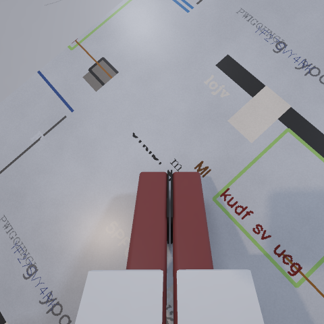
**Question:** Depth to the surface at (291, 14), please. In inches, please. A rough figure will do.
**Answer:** 6 in.

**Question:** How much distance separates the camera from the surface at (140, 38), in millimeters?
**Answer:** 167 mm.

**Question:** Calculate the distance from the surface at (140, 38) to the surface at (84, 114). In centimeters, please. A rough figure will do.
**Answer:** 6 cm.

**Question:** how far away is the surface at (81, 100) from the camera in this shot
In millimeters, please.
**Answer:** 163 mm.

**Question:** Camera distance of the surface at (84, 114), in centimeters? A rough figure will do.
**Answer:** 16 cm.

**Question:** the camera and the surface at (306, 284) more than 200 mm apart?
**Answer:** Nope.

